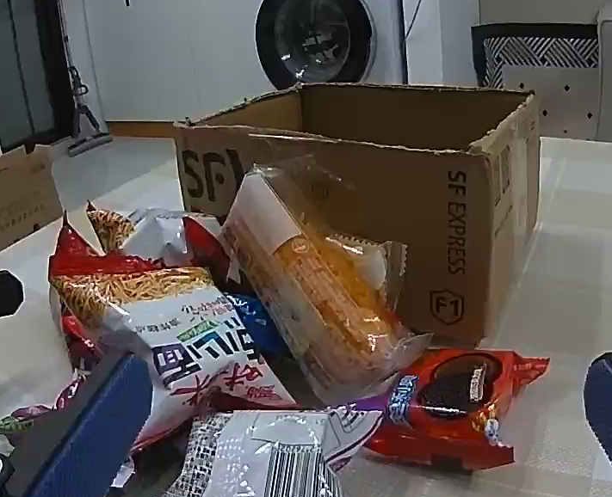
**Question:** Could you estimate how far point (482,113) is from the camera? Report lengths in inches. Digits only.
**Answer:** 14.9

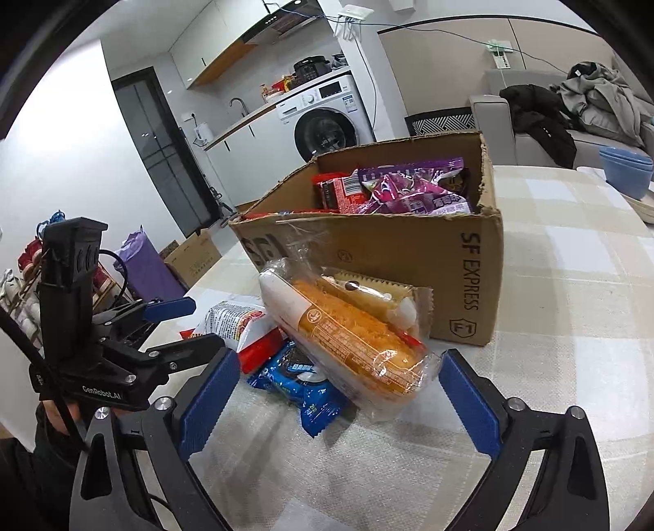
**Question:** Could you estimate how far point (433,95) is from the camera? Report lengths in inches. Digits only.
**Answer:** 72.9

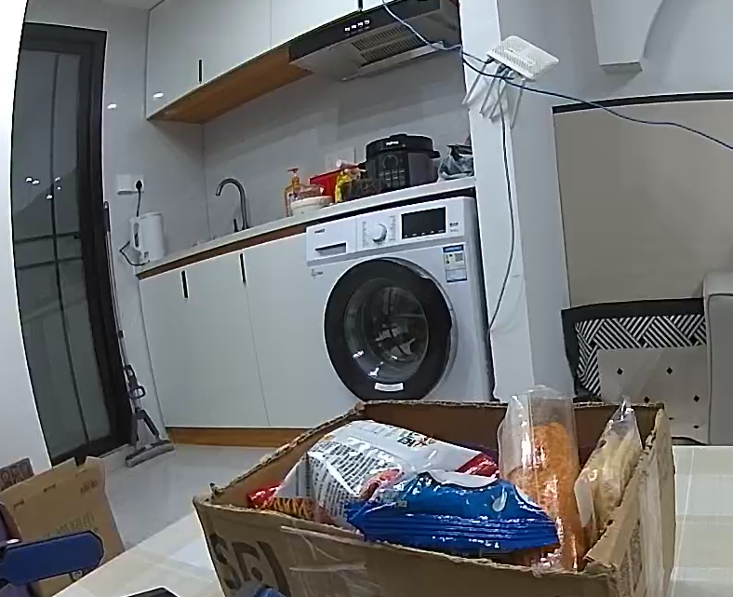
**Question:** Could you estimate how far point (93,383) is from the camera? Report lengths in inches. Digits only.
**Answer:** 120.3

